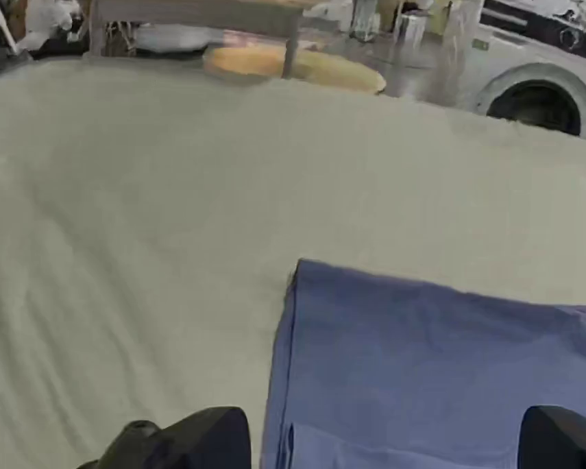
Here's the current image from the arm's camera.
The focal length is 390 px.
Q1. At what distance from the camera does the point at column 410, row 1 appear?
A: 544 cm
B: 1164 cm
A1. A

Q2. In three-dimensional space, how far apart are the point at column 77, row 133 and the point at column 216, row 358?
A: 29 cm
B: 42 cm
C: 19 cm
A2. B

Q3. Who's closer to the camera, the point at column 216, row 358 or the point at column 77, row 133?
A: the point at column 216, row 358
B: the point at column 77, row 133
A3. A

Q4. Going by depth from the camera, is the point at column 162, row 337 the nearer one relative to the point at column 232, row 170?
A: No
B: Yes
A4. B

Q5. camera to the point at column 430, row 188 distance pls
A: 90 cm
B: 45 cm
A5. B

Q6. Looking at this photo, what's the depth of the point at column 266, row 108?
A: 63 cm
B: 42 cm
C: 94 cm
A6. A

